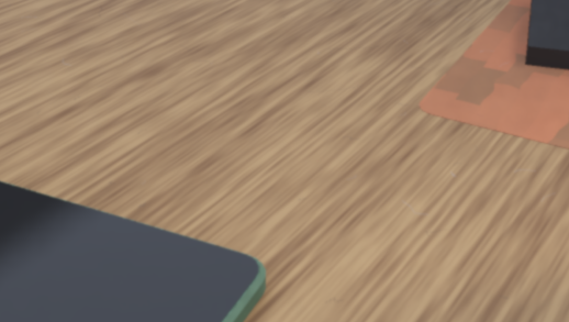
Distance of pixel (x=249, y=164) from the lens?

31.0 cm

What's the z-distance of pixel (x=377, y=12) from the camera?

43.9 cm

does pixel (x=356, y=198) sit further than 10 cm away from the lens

yes

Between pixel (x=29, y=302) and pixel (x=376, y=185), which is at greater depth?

pixel (x=376, y=185)

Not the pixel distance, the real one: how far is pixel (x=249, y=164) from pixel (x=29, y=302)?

10.4 cm

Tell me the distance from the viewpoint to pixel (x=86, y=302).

23.4 cm

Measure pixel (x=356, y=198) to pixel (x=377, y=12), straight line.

17.8 cm

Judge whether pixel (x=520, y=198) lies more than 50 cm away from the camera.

no

